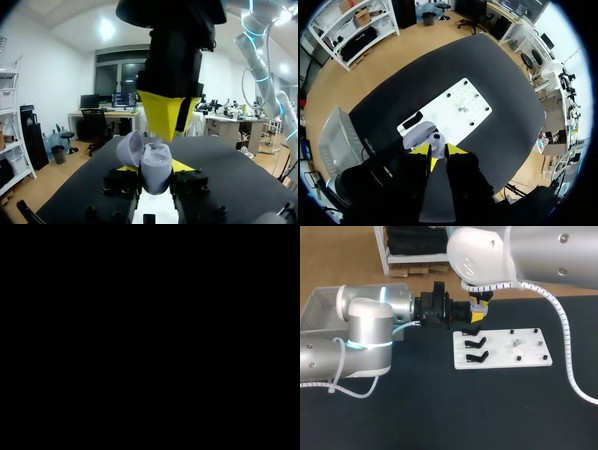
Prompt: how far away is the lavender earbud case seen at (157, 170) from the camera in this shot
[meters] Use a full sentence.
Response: From where the picture was taken, the lavender earbud case seen at (157, 170) is about 0.08 metres away.

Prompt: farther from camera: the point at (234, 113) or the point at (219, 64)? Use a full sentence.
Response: Comparing the point at (219, 64) and the point at (234, 113), the more distant object is the point at (219, 64).

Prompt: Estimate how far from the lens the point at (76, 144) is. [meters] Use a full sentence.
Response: Relative to the camera, the point at (76, 144) sits at a depth of 2.21 metres.

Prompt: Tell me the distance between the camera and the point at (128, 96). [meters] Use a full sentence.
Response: Seen from the camera, the point at (128, 96) lies at a depth of 2.42 metres.

